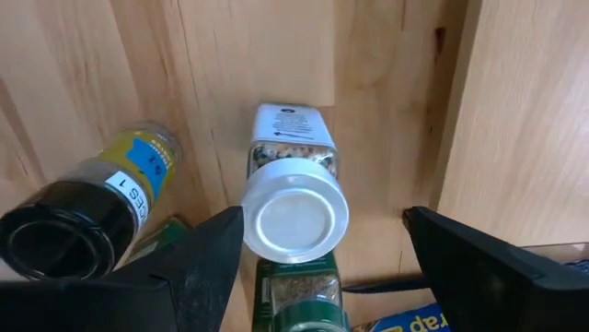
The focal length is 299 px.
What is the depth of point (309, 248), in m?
0.125
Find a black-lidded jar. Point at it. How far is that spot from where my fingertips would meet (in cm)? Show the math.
Where the fingertips would meet: at (327, 218), depth ~ 10.9 cm
Black-lidded jar: at (82, 217), depth ~ 12.2 cm
Ahead = object depth - fingertip depth = 12.2 - 10.9 = 1.3 cm
Right of the fingertips ~ -10.0 cm
Down from the fingertips ~ 0.2 cm
Distance = sqrt(ahead**2 + right**2 + down**2) = sqrt(1.3**2 + (-10.0)**2 + 0.2**2) = 10.1 cm
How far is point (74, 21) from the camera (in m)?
0.174
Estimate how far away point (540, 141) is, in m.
0.182
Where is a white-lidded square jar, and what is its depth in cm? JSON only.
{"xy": [295, 214], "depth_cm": 11.6}
